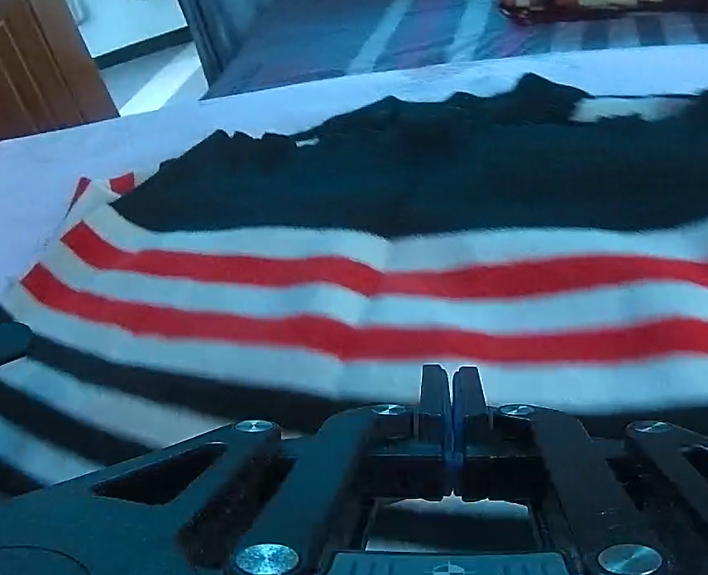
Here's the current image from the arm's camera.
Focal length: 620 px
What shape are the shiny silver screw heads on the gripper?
round, like discs
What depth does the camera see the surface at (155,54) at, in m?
3.467 m from the camera.
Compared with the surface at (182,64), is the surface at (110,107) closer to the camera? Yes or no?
Yes
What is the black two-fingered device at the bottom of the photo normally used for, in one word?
gripping
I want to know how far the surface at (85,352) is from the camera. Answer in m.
0.282 m.
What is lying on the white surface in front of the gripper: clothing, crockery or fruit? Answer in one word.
clothing
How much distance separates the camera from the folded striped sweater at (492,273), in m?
It's 0.231 m away.
